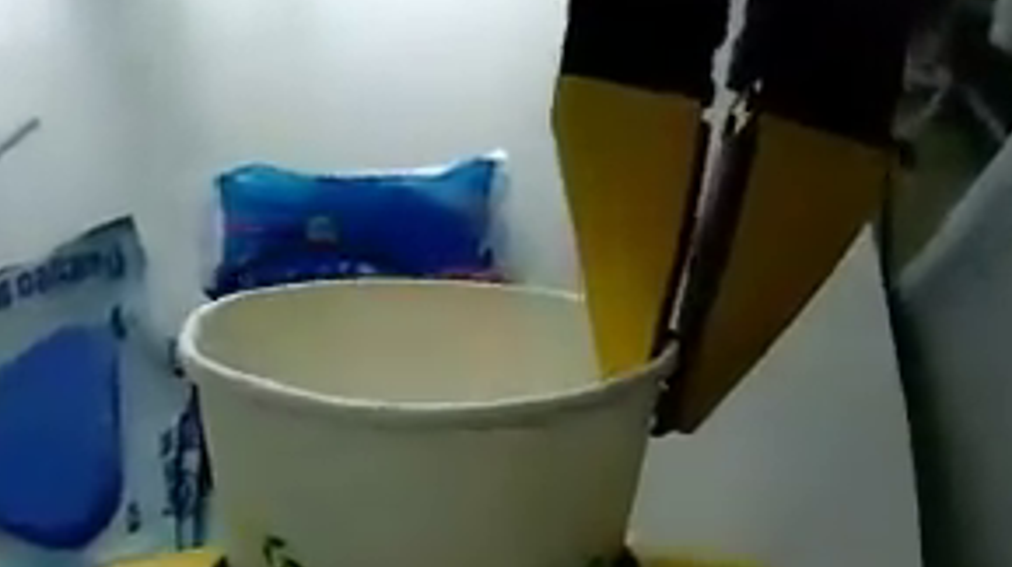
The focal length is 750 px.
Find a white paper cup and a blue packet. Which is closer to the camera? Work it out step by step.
White paper cup: pixel (425, 453), depth ~ 7.4 cm
Blue packet: pixel (295, 225), depth ~ 33.6 cm
Comparison: 7.4 < 33.6
Closer: white paper cup
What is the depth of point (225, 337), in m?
0.108
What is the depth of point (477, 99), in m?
0.469
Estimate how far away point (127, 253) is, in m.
0.340
